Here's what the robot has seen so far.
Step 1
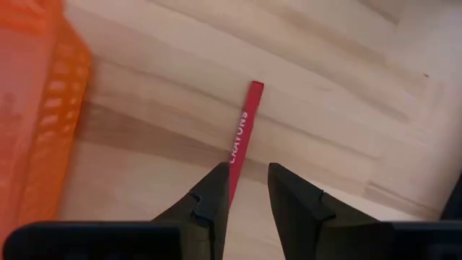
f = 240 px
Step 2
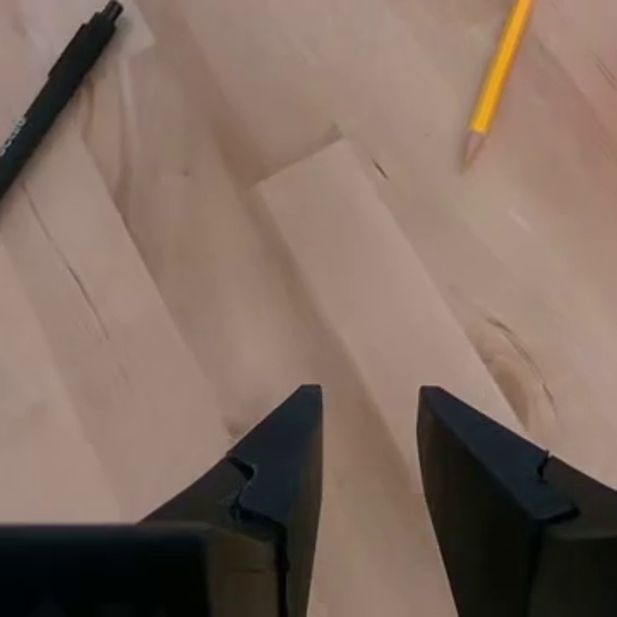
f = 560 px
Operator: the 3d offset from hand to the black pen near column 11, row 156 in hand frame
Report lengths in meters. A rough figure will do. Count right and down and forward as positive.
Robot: -0.13, -0.04, 0.13
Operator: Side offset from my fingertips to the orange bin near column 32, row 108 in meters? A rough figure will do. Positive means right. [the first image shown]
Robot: -0.08
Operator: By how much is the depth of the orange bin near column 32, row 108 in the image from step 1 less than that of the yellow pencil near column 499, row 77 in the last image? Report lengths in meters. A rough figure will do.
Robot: 0.13
